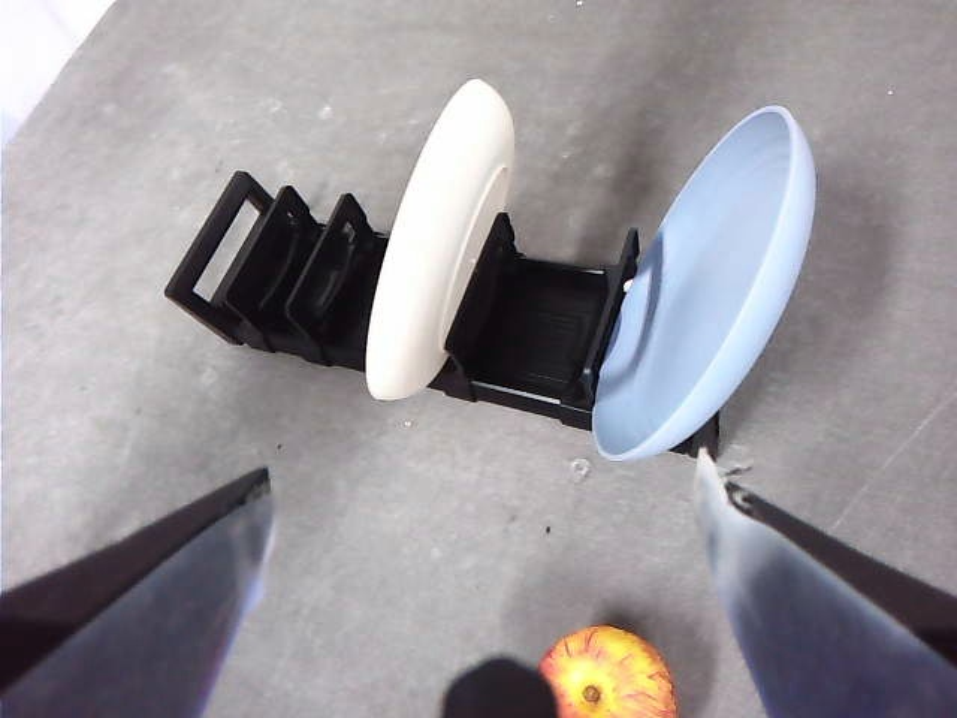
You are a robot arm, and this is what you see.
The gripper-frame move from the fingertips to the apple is 0.055 m right, 0.186 m down and 0.130 m forward.
